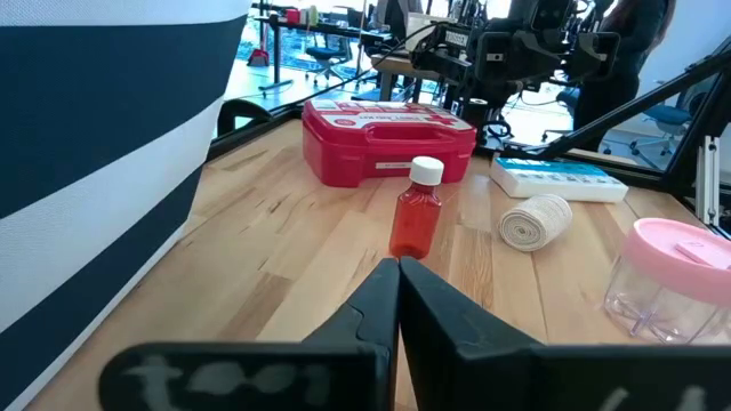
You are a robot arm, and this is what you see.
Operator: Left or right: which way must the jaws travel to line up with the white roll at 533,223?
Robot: Right
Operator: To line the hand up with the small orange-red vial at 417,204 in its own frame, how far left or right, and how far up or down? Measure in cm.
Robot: Right by 3.7 centimetres, down by 6.5 centimetres
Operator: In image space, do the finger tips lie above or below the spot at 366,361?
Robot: Above
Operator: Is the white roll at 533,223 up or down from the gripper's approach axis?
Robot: Down
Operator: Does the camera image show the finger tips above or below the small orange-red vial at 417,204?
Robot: Below
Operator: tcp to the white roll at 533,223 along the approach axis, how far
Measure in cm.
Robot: 29.3 centimetres
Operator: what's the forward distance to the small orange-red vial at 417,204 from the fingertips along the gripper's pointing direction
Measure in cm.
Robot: 24.8 centimetres
